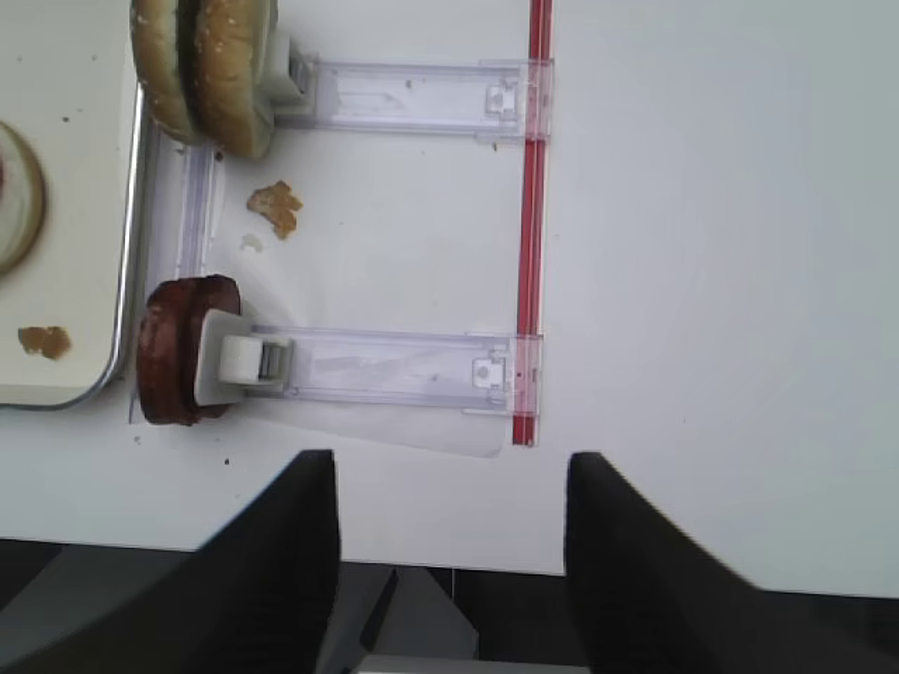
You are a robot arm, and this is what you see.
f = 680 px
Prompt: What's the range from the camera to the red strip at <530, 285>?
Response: 32.6 cm

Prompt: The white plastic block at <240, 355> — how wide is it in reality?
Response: 1.5 cm

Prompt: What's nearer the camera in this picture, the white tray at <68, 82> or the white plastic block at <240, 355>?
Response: The white plastic block

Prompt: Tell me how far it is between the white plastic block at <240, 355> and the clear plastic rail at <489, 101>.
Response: 16.9 cm

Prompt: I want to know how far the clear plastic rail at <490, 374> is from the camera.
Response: 32.1 cm

